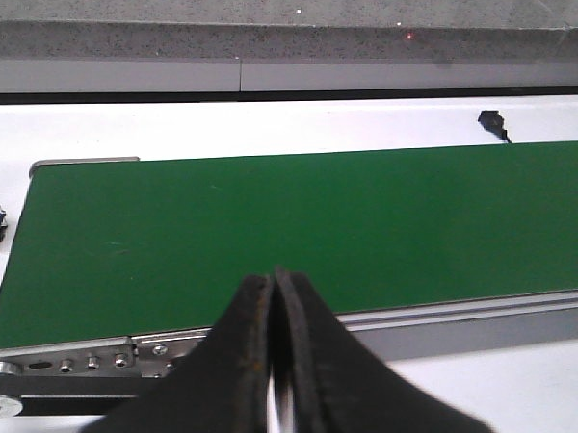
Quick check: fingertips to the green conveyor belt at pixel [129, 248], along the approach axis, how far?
About 18.5 cm.
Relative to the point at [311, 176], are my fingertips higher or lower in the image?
The fingertips are lower in the image.
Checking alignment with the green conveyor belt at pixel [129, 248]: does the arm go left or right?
Left, that's it.
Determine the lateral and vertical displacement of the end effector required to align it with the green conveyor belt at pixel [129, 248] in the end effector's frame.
Go 9.0 cm to the left and 6.9 cm down.
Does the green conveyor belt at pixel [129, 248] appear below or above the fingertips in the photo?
The green conveyor belt at pixel [129, 248] appears above the fingertips in the photo.
